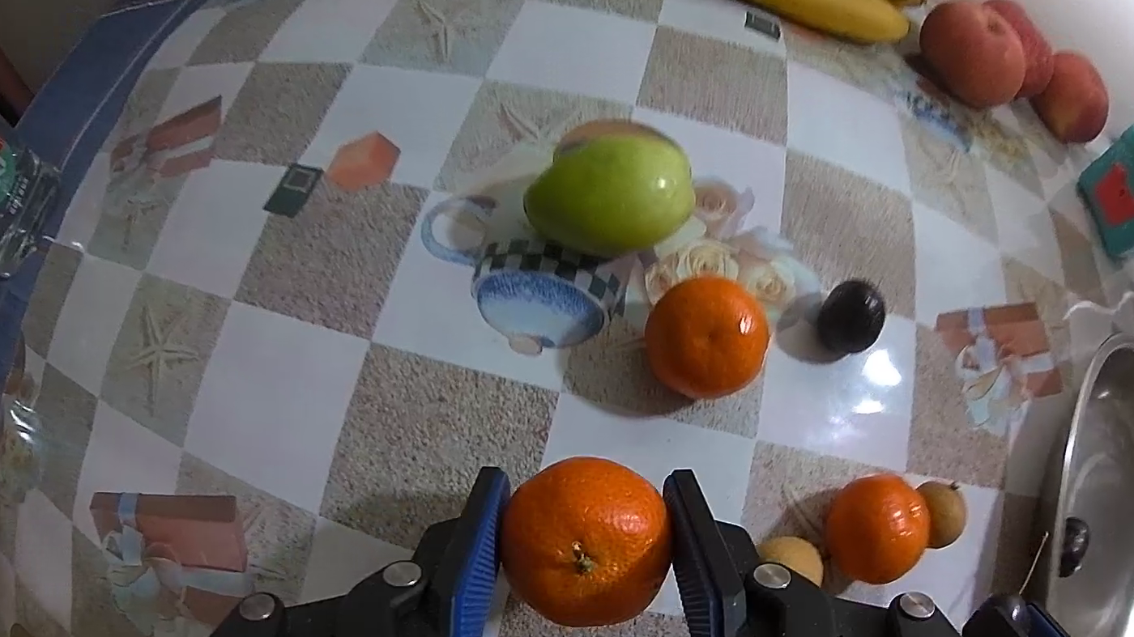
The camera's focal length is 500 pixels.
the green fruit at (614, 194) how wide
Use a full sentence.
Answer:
The width across the green fruit at (614, 194) works out to 3.9 centimeters.
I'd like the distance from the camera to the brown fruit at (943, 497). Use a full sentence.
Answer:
The image puts the brown fruit at (943, 497) at a depth of 13.3 centimeters.
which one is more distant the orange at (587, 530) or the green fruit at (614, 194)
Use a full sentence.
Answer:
In this photo, of the orange at (587, 530) and the green fruit at (614, 194), the more distant one is the green fruit.
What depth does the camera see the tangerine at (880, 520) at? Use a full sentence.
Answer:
The tangerine at (880, 520) is at a depth of 12.3 centimeters.
